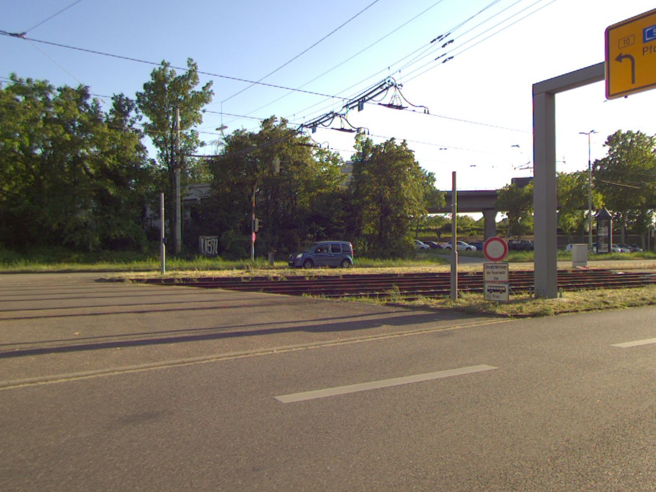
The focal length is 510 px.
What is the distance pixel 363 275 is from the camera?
2326 centimetres

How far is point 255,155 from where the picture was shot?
47.2m

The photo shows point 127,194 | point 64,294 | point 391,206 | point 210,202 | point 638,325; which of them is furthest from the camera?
point 391,206

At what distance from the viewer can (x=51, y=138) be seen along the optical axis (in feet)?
106

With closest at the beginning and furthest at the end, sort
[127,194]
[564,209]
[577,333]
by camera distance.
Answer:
[577,333] < [127,194] < [564,209]

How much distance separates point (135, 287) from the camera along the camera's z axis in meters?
15.0

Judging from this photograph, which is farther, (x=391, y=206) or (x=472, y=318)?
(x=391, y=206)

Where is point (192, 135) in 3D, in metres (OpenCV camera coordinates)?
(-10.78, -8.43, 40.58)

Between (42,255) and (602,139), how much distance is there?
77.0 meters

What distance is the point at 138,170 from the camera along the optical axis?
36986mm

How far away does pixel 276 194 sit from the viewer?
4335cm

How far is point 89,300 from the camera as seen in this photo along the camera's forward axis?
39.7 feet

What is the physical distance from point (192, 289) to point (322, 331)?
22.8 ft

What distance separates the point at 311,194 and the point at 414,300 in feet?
129

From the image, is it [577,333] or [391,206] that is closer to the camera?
[577,333]

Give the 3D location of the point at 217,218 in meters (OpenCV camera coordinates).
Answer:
(-8.80, -2.13, 40.39)

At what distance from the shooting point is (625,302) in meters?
14.0

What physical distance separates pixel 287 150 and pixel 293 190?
950 cm

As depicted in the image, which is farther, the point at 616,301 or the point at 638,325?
the point at 616,301

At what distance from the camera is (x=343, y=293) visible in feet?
46.0

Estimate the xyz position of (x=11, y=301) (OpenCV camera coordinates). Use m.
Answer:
(-7.18, 1.21, 11.56)

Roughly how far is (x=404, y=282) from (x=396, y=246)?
2878cm

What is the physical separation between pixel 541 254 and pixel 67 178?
34.4 m
